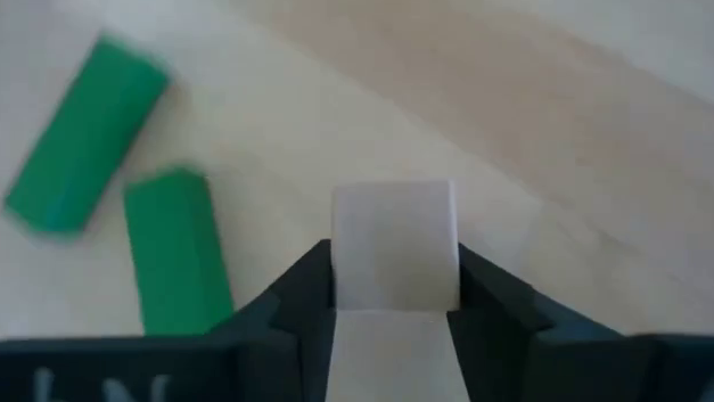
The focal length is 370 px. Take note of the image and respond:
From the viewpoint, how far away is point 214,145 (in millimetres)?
133

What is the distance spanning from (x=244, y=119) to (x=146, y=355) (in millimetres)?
110

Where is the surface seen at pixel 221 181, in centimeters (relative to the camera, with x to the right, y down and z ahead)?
(-4.8, -0.7, 13.1)

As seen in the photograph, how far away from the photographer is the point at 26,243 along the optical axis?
0.473ft

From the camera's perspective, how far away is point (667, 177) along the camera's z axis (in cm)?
10.5

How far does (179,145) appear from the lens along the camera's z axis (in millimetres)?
136

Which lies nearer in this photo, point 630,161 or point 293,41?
point 630,161

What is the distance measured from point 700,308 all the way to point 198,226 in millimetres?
146

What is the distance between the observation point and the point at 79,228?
0.436 ft

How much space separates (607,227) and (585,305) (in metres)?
0.023

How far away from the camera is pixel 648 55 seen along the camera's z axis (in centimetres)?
11.0

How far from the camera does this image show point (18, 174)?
0.409 feet

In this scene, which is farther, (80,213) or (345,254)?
(80,213)

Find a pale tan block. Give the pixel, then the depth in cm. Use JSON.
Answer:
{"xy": [393, 244], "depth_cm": 8.4}

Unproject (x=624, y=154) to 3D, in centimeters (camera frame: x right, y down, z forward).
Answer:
(7.9, -1.4, 10.7)

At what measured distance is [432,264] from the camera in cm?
8.3

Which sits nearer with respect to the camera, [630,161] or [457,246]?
[457,246]

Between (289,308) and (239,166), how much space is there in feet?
0.254
